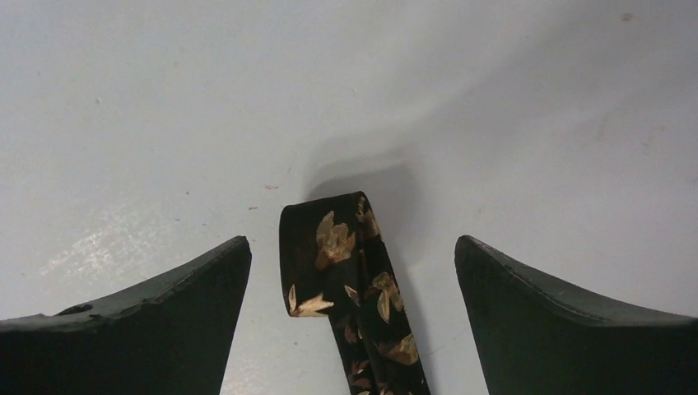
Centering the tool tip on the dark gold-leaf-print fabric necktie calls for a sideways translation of 7 millimeters left.
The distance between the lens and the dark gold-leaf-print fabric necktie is 184 millimeters.
